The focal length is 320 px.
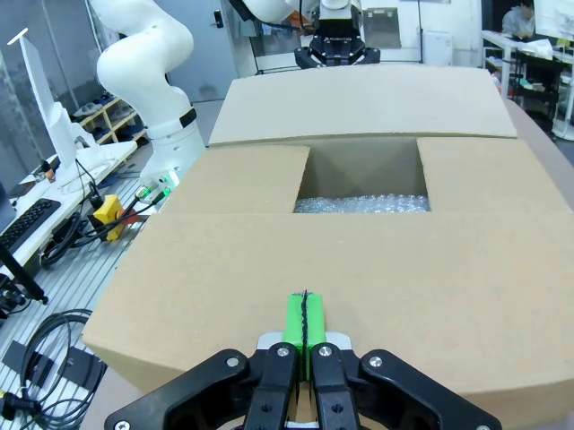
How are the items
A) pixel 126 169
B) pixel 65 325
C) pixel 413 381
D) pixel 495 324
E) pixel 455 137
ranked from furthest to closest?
pixel 126 169
pixel 65 325
pixel 455 137
pixel 495 324
pixel 413 381

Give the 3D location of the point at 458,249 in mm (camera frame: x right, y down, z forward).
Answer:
(100, 16, 172)

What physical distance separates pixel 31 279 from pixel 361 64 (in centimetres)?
62.4

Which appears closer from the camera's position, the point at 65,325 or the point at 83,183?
the point at 65,325

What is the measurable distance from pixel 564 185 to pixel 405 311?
41.2 centimetres

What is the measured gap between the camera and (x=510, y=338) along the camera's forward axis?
0.125 meters

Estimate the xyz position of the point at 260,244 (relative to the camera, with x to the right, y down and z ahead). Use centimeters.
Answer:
(-1.7, 1.4, 20.9)

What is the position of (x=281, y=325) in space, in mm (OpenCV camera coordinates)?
(-3, 52, 158)

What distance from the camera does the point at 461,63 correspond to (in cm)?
314.9

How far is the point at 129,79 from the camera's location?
19.05 inches

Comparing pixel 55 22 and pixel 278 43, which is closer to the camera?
pixel 55 22

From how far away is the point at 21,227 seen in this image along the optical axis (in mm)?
659

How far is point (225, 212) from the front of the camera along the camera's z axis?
0.259 m

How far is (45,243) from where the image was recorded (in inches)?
26.29

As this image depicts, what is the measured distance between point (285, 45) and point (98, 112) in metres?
2.285

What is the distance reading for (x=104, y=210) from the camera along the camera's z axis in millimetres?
637

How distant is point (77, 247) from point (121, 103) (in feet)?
9.267

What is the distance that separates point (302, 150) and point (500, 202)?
0.194 metres

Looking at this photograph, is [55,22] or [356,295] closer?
[356,295]

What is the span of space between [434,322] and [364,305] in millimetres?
37

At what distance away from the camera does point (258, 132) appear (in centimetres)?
34.2

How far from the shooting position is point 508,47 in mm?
1872

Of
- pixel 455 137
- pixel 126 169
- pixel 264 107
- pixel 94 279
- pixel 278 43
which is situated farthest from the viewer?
pixel 278 43
